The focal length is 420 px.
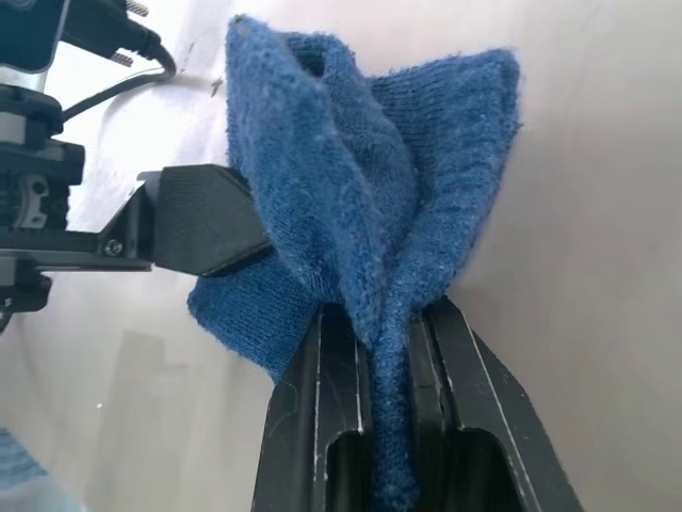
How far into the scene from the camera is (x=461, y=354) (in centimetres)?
6.6

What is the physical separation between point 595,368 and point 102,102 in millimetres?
289

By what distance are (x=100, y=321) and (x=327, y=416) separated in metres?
0.20

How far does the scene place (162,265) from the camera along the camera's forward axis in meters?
0.12

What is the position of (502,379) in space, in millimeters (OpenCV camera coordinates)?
(25, 19, 64)

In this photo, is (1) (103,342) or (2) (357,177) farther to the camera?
(1) (103,342)

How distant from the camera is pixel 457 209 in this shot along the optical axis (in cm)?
8.0

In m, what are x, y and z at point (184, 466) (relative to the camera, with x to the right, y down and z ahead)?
(-0.057, 0.079, 0.156)

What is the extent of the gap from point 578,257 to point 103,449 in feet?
0.68

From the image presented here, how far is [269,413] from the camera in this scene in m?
0.06

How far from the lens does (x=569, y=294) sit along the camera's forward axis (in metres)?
0.09

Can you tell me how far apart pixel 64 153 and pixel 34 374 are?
17.8 cm

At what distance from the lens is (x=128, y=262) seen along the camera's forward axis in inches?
5.04

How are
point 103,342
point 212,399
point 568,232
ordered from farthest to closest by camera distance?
point 103,342 > point 212,399 > point 568,232

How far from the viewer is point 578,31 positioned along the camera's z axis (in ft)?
0.34

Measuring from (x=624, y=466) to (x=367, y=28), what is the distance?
0.14 meters

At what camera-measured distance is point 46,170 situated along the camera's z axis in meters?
0.13

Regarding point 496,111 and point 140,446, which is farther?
point 140,446

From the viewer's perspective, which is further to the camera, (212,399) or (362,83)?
(212,399)

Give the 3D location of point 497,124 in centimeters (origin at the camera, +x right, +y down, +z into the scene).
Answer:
(3.2, -2.6, 8.3)

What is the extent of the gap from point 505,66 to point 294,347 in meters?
0.07

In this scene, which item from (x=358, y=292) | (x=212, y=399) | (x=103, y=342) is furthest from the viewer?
(x=103, y=342)

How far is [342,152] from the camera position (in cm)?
7.1
